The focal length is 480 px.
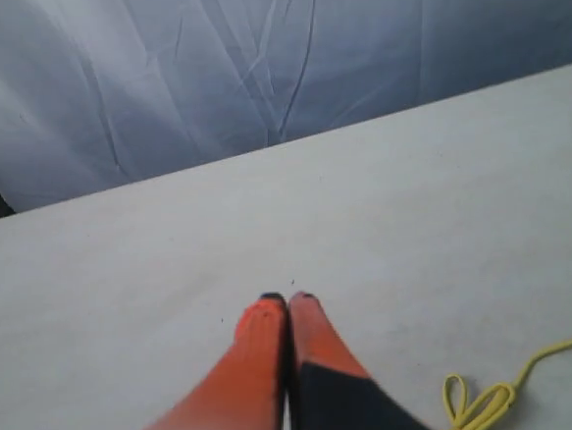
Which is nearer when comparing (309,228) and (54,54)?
(309,228)

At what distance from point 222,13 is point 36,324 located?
0.454m

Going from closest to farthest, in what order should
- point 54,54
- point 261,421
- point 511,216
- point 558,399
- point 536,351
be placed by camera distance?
point 261,421 → point 558,399 → point 536,351 → point 511,216 → point 54,54

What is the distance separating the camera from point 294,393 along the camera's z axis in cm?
9.2

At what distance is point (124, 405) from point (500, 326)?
1.180ft

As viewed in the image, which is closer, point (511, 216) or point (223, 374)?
point (223, 374)

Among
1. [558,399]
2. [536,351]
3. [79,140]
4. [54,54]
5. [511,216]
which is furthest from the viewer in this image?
[79,140]

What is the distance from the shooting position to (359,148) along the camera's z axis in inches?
25.67

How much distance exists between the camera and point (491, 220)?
0.543 m

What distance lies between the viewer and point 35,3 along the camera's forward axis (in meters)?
0.596

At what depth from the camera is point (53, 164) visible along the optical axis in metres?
0.752

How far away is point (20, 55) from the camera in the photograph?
63.4cm

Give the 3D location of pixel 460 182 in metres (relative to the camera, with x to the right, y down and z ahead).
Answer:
(0.212, -0.040, 0.587)

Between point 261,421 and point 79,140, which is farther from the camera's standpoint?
point 79,140

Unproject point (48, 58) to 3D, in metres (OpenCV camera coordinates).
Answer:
(-0.319, -0.210, 0.647)

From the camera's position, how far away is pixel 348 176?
24.38 inches

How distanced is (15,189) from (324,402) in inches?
32.35

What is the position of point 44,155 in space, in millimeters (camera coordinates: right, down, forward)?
(-367, -91, 738)

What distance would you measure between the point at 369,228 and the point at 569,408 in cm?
25.0

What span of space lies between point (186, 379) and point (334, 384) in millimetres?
423

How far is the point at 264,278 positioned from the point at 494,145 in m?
0.342

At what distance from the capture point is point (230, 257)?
21.98 inches

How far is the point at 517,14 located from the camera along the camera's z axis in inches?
29.78
